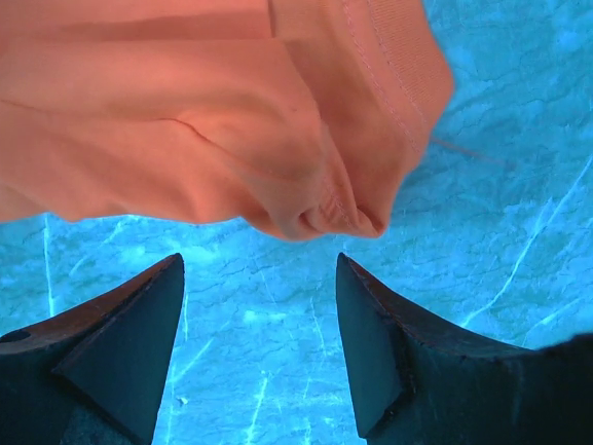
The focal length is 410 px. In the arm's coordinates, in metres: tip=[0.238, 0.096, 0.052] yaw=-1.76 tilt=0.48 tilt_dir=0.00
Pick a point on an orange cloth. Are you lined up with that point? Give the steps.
Orange cloth: pixel (274, 99)
Spot straight below the gripper: (266, 234)
Error right in the image ≈ 0.005 m
Error up in the image ≈ 0.058 m
Image right, in the arm's axes = (cos(yaw), sin(yaw)) = (cos(-1.76), sin(-1.76)) = (-0.188, -0.982)
Image up, in the arm's axes = (-sin(yaw), cos(yaw)) = (0.982, -0.188)
Move = error right × image right + error up × image up = 0.005 × (-0.188, -0.982) + 0.058 × (0.982, -0.188) = (0.056, -0.016) m
Goal = tip + move = (0.238, 0.096) + (0.056, -0.016) = (0.294, 0.080) m
Distance to move = √(0.056² + (-0.016)²) = 0.058 m
Lined up (within 0.02 m)? 0.058 ≥ 0.02, so no
